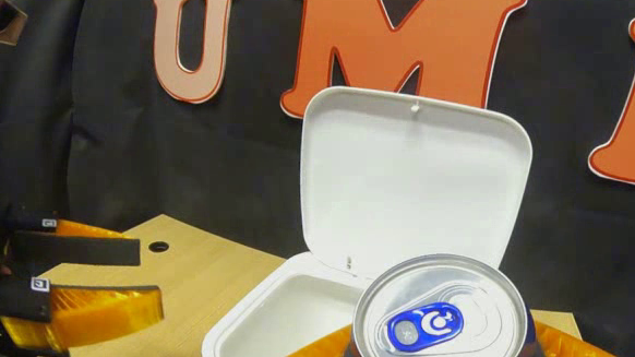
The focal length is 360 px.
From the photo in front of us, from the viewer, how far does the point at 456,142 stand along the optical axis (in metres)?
0.24

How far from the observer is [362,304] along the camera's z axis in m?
0.12

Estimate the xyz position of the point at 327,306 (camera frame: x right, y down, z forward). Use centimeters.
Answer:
(0.3, 15.0, 34.8)

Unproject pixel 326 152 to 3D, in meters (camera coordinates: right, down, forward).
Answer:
(0.008, -0.025, 0.301)

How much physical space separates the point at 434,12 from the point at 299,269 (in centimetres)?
40.2

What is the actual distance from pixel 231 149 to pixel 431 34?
46.6cm

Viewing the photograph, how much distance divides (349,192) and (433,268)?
18.4 cm

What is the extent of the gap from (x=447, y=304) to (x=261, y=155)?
60.5 centimetres

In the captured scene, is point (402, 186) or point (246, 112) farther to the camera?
point (246, 112)

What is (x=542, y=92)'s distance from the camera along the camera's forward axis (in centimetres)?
39.0

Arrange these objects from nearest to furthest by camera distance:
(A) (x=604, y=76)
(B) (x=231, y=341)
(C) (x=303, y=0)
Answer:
(B) (x=231, y=341) < (A) (x=604, y=76) < (C) (x=303, y=0)

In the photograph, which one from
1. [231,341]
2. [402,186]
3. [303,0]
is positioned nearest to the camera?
[231,341]

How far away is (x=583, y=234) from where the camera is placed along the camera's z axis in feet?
1.45

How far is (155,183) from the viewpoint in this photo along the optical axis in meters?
0.95

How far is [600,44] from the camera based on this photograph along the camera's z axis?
1.039ft

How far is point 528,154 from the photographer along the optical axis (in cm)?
21.6

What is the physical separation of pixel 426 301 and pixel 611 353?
781 millimetres

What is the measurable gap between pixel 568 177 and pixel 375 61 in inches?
13.89

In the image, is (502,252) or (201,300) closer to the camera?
(502,252)

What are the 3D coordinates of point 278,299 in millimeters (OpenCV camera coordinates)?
(-43, 125, 311)

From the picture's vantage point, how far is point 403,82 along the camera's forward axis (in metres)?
0.48

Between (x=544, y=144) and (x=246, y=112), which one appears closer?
(x=544, y=144)

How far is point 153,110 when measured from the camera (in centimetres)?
81.4
